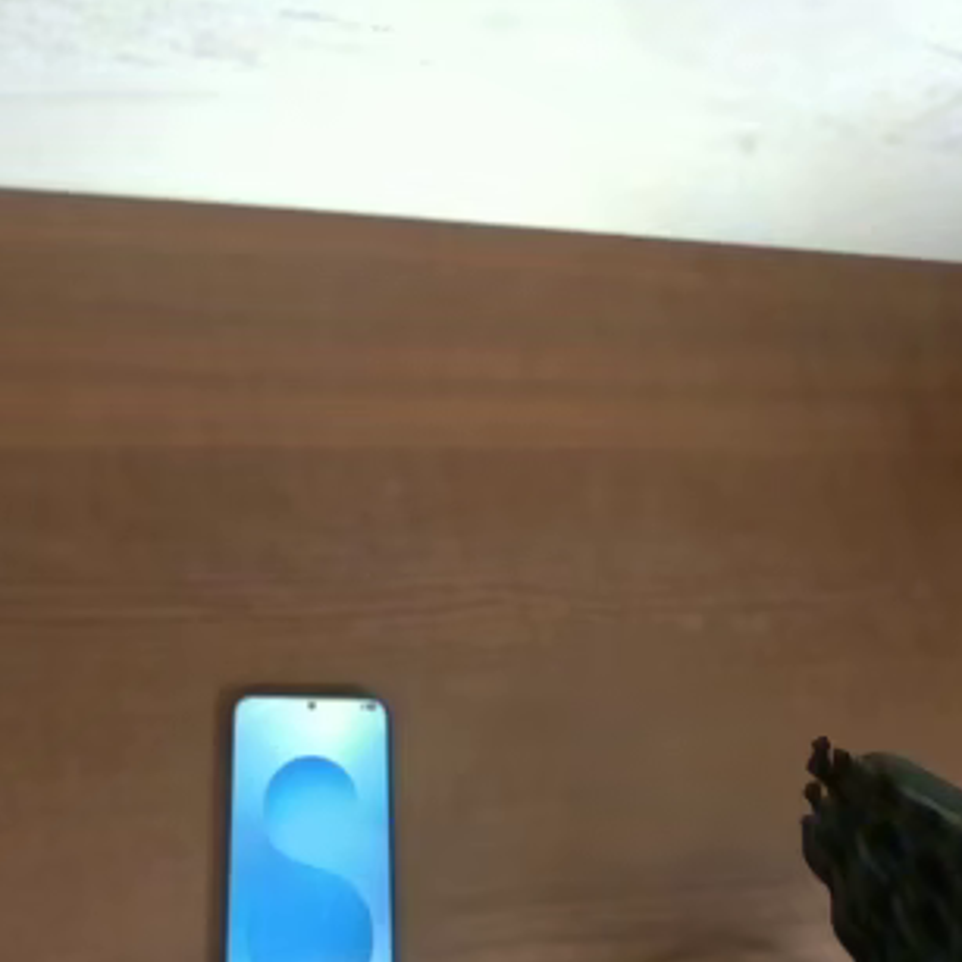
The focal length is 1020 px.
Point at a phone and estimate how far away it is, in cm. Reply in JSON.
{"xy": [311, 935], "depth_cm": 43.9}
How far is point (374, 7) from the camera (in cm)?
46.0
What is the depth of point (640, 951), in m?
0.482
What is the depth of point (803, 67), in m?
0.526
